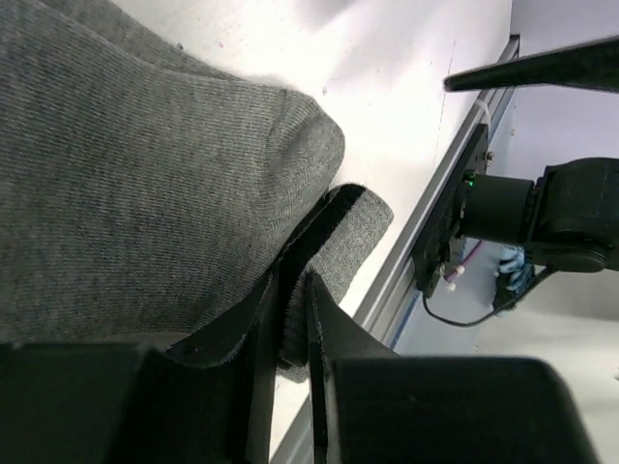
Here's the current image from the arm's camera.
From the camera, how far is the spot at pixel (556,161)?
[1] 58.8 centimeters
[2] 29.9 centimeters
1
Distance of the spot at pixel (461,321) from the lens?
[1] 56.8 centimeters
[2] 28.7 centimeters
1
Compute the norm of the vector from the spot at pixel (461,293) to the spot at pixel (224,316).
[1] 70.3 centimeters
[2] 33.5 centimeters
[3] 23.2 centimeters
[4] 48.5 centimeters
4
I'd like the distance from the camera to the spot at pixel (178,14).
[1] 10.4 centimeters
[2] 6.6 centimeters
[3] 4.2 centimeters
1
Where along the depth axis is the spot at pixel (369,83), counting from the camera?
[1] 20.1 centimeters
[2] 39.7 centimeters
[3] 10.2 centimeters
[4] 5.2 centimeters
1
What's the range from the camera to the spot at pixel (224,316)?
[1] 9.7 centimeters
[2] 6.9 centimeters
1
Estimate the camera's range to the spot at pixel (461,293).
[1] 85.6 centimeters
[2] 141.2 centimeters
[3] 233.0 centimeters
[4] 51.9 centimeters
4
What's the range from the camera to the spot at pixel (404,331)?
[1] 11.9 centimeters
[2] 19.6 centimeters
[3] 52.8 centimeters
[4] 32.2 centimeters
4
